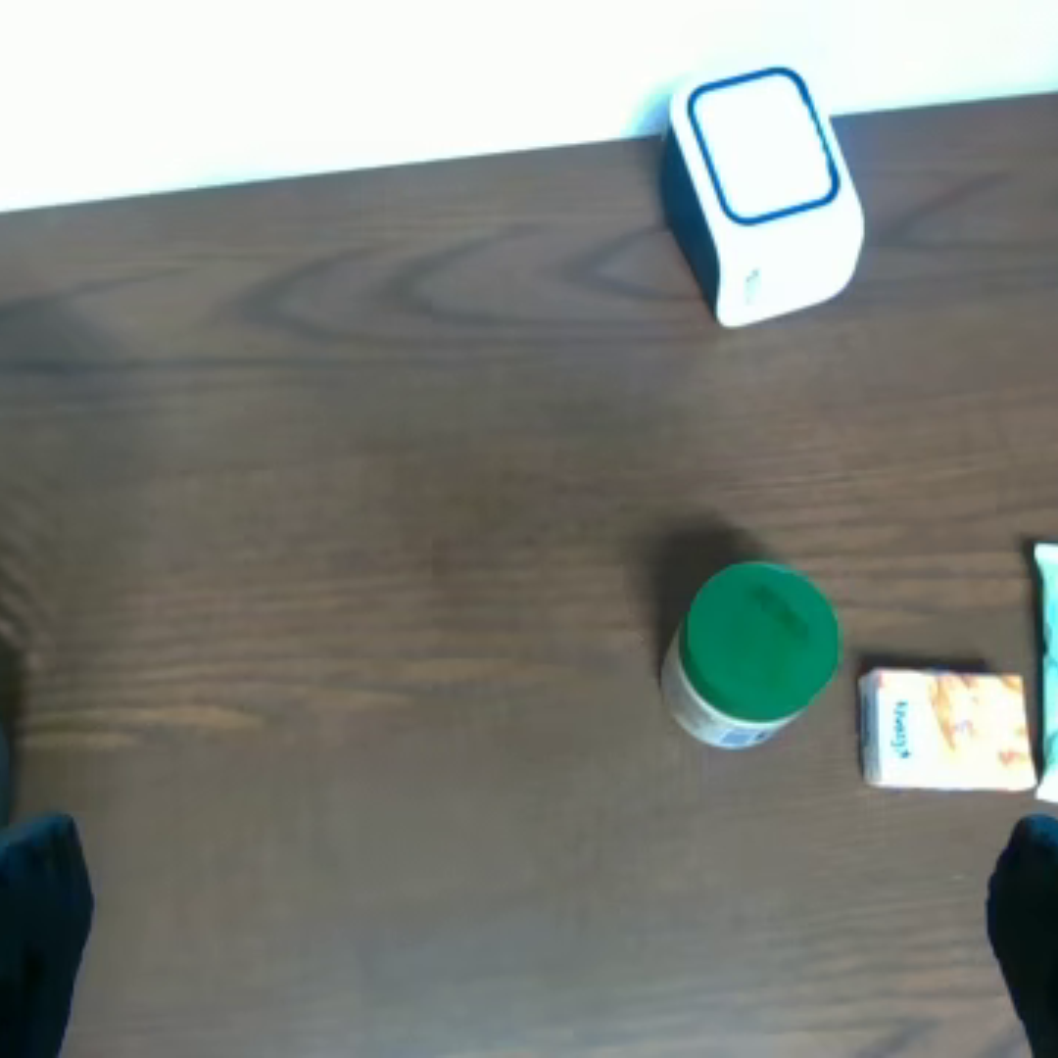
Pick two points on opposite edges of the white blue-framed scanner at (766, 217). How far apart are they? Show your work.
Physical size ~ 13.6 cm
Opposite edges: (719, 76), (796, 308)
Apparent size = sqrt((796 - 719)**2 + (308 - 76)**2) = 244 px
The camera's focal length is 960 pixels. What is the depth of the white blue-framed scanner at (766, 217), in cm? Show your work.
Distance = focal length * physical size / apparent size = 960 * 13.6 / 244 = 53.5 cm
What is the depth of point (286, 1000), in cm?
42.5
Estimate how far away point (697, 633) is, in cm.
41.0
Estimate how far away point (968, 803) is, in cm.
46.1
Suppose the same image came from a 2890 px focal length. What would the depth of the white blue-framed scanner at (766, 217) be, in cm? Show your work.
Distance = focal length * physical size / apparent size = 2890 * 13.6 / 244 = 161.1 cm
